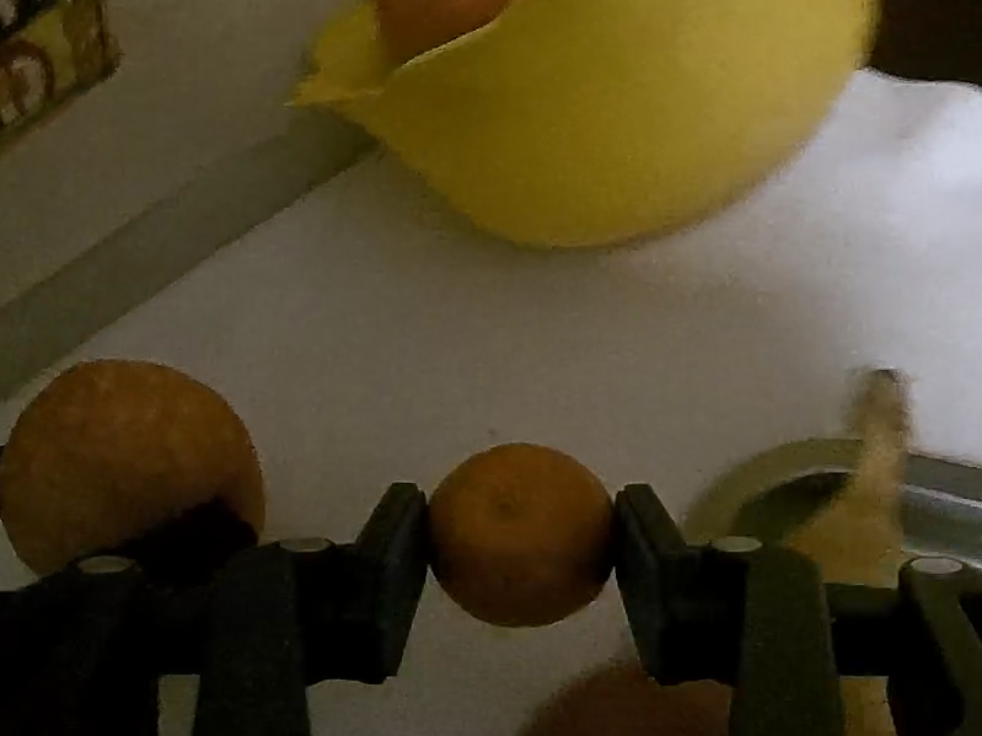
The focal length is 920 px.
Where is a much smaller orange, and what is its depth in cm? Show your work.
Pixel: (520, 525)
Edges: (521, 444), (521, 627)
Span in the image = 627 − 444 = 183 px
True span ≈ 2.7 cm
Distance = focal length × true span ÷ span in the image = 920 × 2.7 ÷ 183 = 13.6 cm
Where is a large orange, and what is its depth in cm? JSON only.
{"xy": [117, 447], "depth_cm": 17.5}
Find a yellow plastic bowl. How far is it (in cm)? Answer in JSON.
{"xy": [704, 9], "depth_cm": 21.4}
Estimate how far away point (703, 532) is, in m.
0.22
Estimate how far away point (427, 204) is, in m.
0.34
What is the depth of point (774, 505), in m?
0.22
